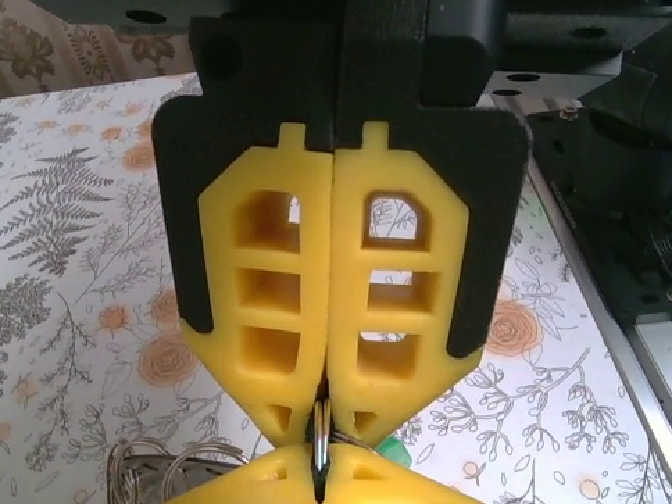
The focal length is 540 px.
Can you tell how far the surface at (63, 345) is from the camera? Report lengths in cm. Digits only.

33.9

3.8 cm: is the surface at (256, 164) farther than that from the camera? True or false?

true

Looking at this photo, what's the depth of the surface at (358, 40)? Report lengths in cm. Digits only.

7.1

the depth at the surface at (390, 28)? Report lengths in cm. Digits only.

7.0

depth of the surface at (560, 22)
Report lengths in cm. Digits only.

9.0

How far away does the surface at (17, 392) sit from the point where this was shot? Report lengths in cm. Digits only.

31.7

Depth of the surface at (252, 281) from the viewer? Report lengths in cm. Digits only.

9.2

